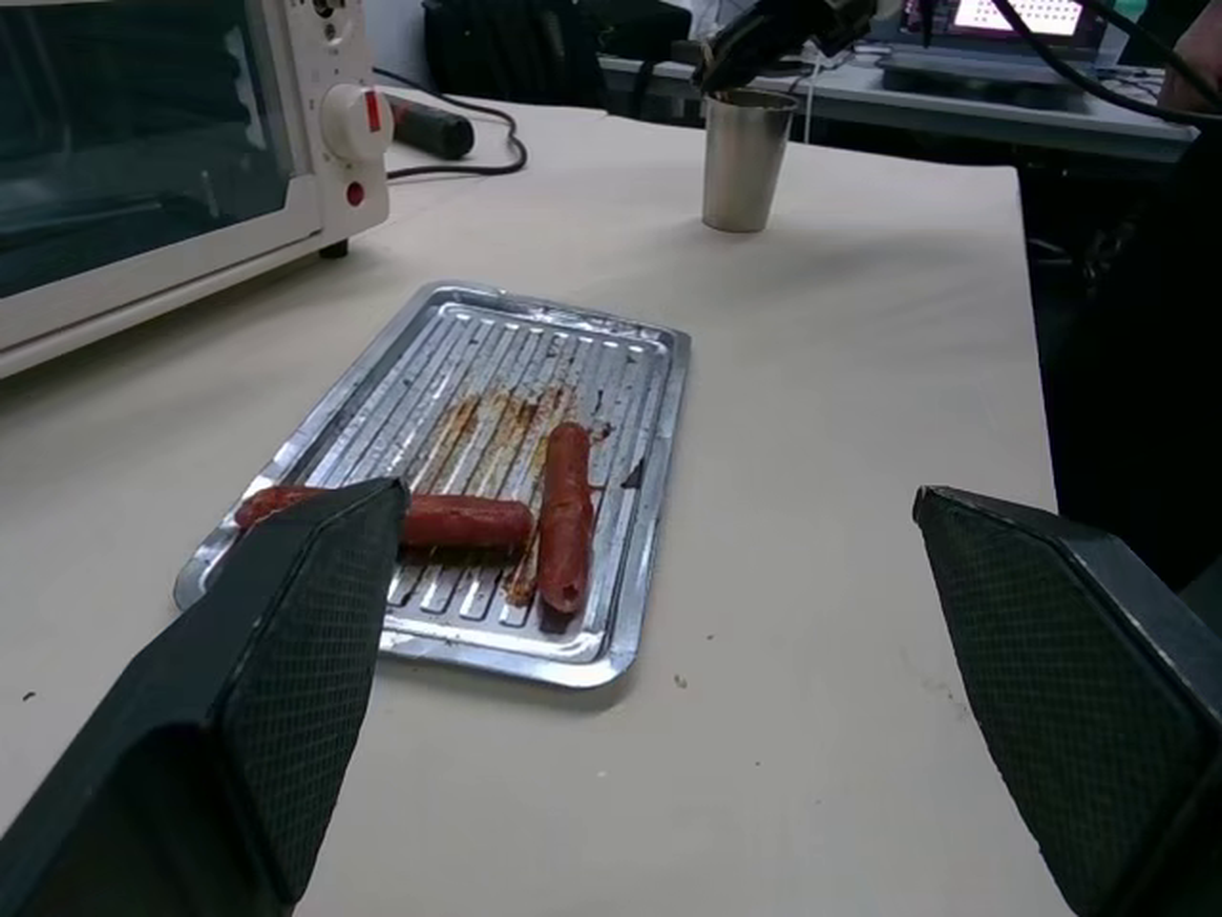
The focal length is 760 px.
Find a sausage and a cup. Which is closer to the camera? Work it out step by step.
Sausage: pixel (566, 516), depth ≈ 25.4 cm
Cup: pixel (749, 119), depth ≈ 49.3 cm
Compare the depths: 25.4 < 49.3
Closer: sausage
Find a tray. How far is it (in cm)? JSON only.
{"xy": [451, 402], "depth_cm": 32.2}
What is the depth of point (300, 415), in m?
0.316
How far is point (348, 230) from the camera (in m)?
0.422
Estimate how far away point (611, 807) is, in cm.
18.8
